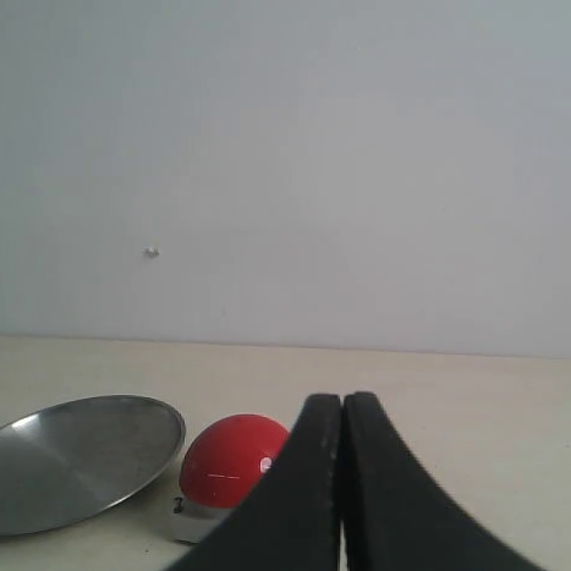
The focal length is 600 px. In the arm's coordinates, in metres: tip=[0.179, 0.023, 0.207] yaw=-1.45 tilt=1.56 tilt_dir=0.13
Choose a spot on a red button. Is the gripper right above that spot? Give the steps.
Red button: pixel (230, 461)
Where the gripper would land: below the picture
Gap right in the picture ~ -0.091 m
Gap up in the picture ~ 0.263 m
Picture right, in the arm's axes = (cos(yaw), sin(yaw)) = (cos(-1.45), sin(-1.45)) = (0.121, -0.993)
Picture up, in the arm's axes = (-sin(yaw), cos(yaw)) = (0.993, 0.121)
Move = gap right * picture right + gap up * picture up = -0.091 * (0.121, -0.993) + 0.263 * (0.993, 0.121) = (0.250, 0.122) m
New position = tip + move = (0.179, 0.023) + (0.250, 0.122) = (0.429, 0.145) m
Distance to move = sqrt(0.250**2 + 0.122**2) = 0.278 m
Lined up (within 0.02 m)? 0.278 >= 0.02, so no
